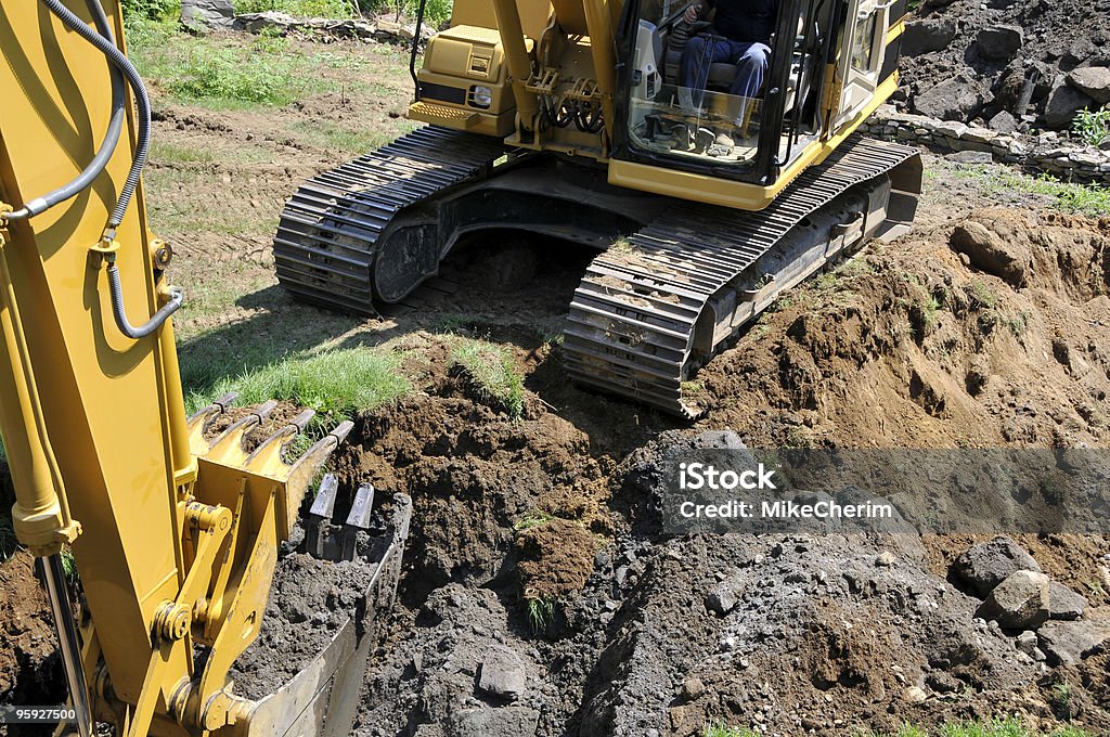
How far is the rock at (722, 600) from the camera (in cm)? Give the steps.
Edges: (739, 580), (715, 613)
Real size ≈ 18.2 cm
Size in the image = √((739 - 715)² + (613 - 580)²) = 41 px
Focal length ≈ 1100 px
Depth = focal length · real size / size in the image = 1100 · 18.2 / 41 = 488.3 cm
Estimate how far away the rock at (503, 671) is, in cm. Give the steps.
Edges: (500, 646), (500, 700)
Real size ≈ 24.0 cm
Size in the image = 700 - 646 = 54 px
Depth = focal length · real size / size in the image = 1100 · 24.0 / 54 = 488.9 cm
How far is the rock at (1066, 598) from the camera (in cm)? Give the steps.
Edges: (1056, 581), (1056, 620)
Real size ≈ 17.5 cm
Size in the image = 620 - 581 = 39 px
Depth = focal length · real size / size in the image = 1100 · 17.5 / 39 = 493.6 cm
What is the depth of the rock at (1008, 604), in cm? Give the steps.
Edges: (976, 610), (1050, 610)
Real size ≈ 32.3 cm
Size in the image = 1050 - 976 = 74 px
Depth = focal length · real size / size in the image = 1100 · 32.3 / 74 = 480.1 cm
